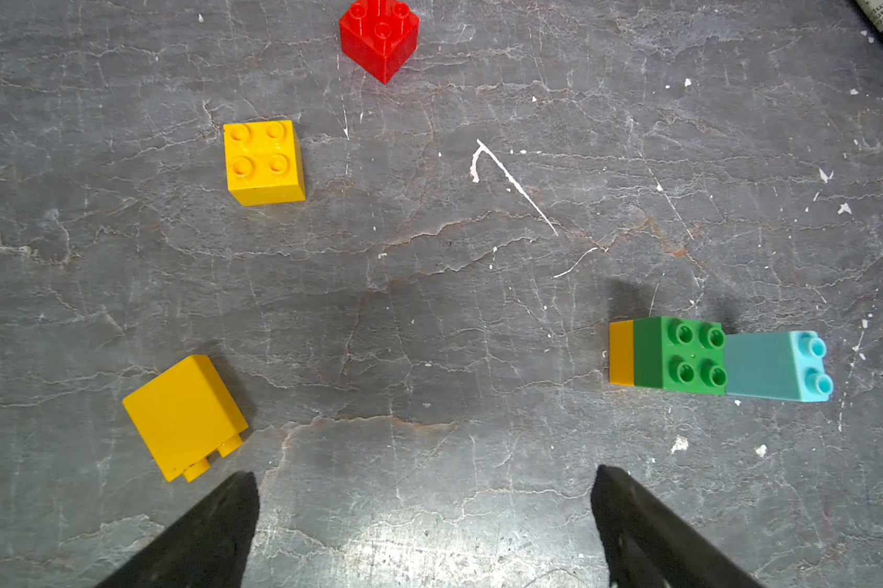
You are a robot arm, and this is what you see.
Quick one: is the upright yellow brick at <261, 162> under 20 mm wide? True or false? Answer: False
Need the farther of the red brick at <380, 34> and the tipped yellow brick at <182, 414> from the camera. Reply in plain English. Answer: Of the red brick at <380, 34> and the tipped yellow brick at <182, 414>, the camera is farther from the red brick.
how far the light blue brick at <778, 365> from the upright yellow brick at <261, 162>
Reply in plain English. Answer: The distance of the light blue brick at <778, 365> from the upright yellow brick at <261, 162> is about 271 mm.
